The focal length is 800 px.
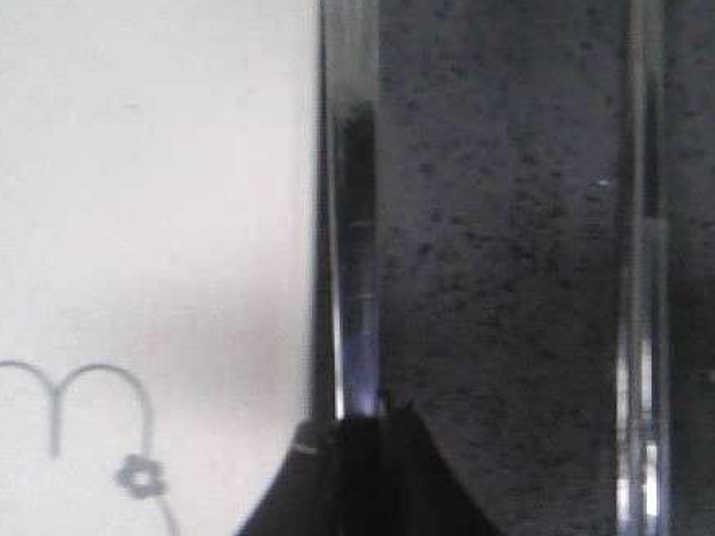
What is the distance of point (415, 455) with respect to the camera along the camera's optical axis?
100mm

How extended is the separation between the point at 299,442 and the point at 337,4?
103 millimetres

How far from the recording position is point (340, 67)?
0.14 meters

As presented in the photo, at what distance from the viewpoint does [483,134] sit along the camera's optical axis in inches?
7.65

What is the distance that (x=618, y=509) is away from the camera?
0.650 feet

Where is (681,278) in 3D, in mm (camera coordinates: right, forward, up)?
(78, 196, -3)

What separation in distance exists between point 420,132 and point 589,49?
4.5 cm

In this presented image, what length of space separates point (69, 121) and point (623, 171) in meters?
0.13

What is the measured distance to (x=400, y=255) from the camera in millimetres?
195

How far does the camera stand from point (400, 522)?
0.09 meters

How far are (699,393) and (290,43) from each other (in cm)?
13.0

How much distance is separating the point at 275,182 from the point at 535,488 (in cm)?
9.8

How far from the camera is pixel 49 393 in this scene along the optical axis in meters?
0.20

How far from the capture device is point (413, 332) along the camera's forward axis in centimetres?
19.6

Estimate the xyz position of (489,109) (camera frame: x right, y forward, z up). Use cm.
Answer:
(3.2, 19.4, 3.8)

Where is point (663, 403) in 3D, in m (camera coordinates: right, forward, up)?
(0.074, 0.196, -0.033)

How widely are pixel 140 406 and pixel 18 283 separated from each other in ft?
0.14

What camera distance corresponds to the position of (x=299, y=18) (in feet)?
0.62
